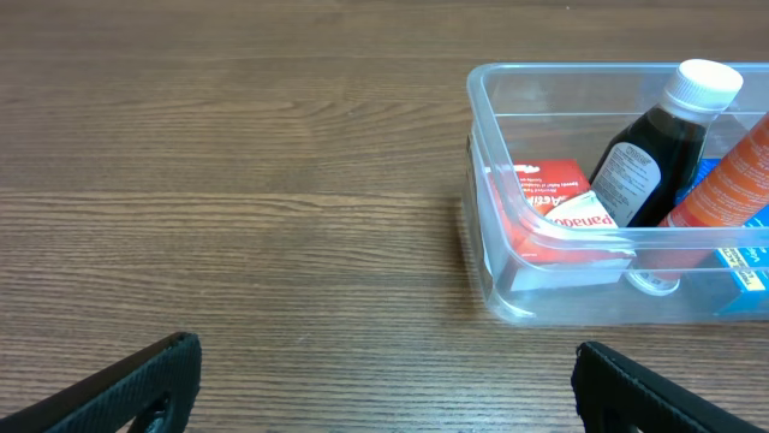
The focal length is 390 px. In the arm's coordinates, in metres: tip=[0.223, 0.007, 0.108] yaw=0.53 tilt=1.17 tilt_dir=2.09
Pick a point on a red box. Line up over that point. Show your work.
Red box: at (559, 211)
Where the gripper would land: below the image
Error right in the image ≈ 0.112 m
Error up in the image ≈ 0.129 m
Image right, in the arm's axes = (cos(yaw), sin(yaw)) = (cos(0.53), sin(0.53)) = (0.863, 0.506)
Image up, in the arm's axes = (-sin(yaw), cos(yaw)) = (-0.506, 0.863)
Move = error right · image right + error up · image up = 0.112 · (0.863, 0.506) + 0.129 · (-0.506, 0.863) = (0.031, 0.168) m
Goal = tip + move = (0.223, 0.007) + (0.031, 0.168) = (0.254, 0.175) m
Length of the move = √(0.031² + 0.168²) = 0.171 m
Lined up to begin with (within 0.02 m)? 0.171 ≥ 0.02, so no
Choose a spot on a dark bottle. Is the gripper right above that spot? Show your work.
Dark bottle: at (655, 152)
Where the gripper would land: below the image
Error right in the image ≈ 0.157 m
Error up in the image ≈ 0.141 m
Image right, in the arm's axes = (cos(yaw), sin(yaw)) = (cos(0.53), sin(0.53)) = (0.863, 0.506)
Image up, in the arm's axes = (-sin(yaw), cos(yaw)) = (-0.506, 0.863)
Move = error right · image right + error up · image up = 0.157 · (0.863, 0.506) + 0.141 · (-0.506, 0.863) = (0.064, 0.201) m
Goal = tip + move = (0.223, 0.007) + (0.064, 0.201) = (0.287, 0.208) m
Length of the move = √(0.064² + 0.201²) = 0.211 m
Lined up (within 0.02 m)? 0.211 ≥ 0.02, so no
